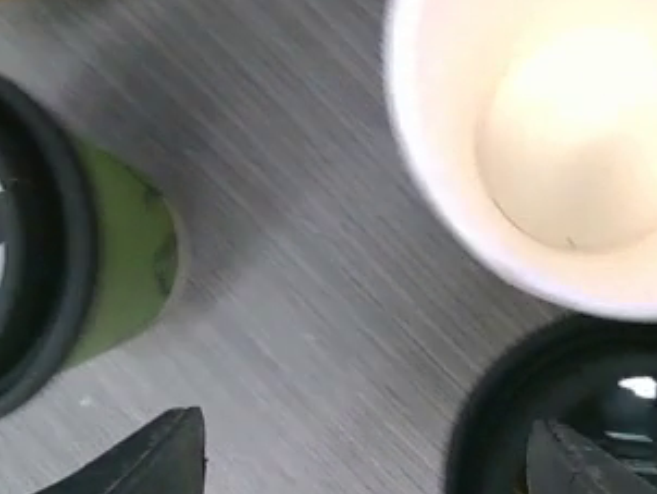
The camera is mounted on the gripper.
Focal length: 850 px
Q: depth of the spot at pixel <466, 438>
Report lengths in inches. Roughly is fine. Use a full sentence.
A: In this image, the depth of the spot at pixel <466, 438> is roughly 8 in.
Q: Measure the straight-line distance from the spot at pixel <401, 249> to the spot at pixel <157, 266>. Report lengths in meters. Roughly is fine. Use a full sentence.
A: The spot at pixel <401, 249> and the spot at pixel <157, 266> sit about 0.08 m from each other.
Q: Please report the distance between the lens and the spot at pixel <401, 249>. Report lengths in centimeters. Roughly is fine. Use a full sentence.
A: Along the camera's viewing axis, the spot at pixel <401, 249> is 29 cm out.
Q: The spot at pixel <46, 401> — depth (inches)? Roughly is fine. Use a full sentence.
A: Measured from the camera, the spot at pixel <46, 401> is 12 in away.
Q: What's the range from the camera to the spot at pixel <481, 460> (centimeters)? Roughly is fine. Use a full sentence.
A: In camera coordinates, the spot at pixel <481, 460> has a depth of 19 cm.
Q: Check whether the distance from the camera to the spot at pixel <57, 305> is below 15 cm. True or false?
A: False
